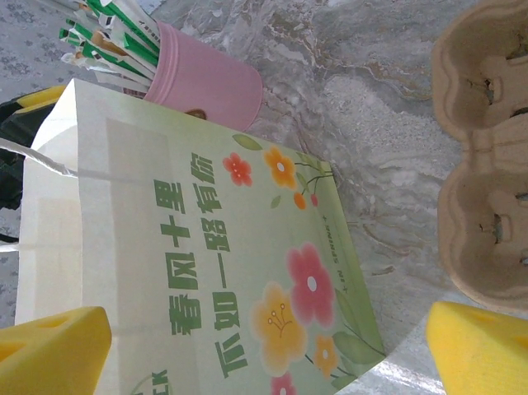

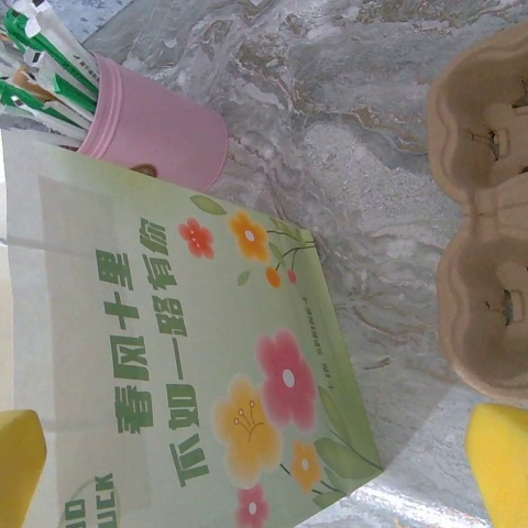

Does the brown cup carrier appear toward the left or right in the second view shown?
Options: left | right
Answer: right
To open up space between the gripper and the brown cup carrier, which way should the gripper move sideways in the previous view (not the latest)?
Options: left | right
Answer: left
